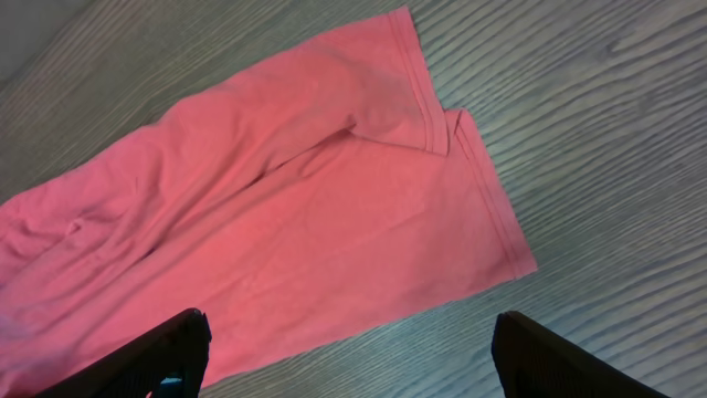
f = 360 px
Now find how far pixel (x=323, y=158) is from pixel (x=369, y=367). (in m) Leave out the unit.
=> 0.20
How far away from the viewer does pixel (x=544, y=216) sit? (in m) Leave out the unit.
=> 0.29
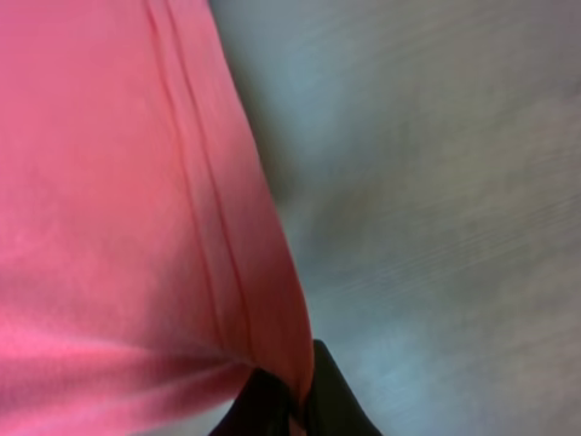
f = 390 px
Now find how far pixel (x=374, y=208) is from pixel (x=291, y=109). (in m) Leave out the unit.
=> 0.10
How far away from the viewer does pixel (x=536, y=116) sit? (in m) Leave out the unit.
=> 0.29
